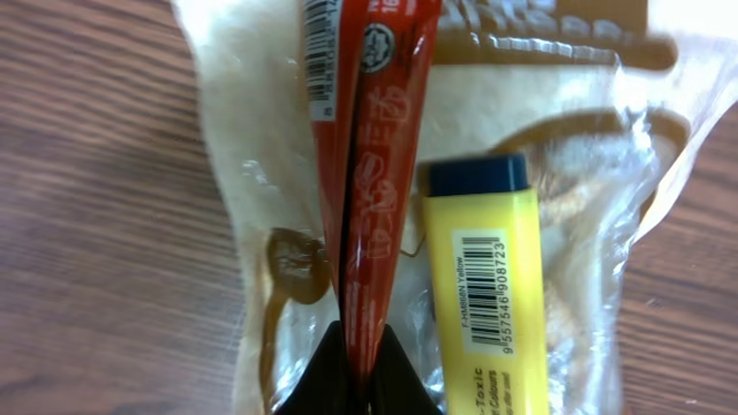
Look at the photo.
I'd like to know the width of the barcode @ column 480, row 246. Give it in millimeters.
Approximately 11 millimeters
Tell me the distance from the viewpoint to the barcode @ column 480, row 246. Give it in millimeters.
Approximately 83 millimeters
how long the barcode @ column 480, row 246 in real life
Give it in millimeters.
Approximately 28 millimeters
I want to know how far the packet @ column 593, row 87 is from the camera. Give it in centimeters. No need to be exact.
Approximately 10 centimeters
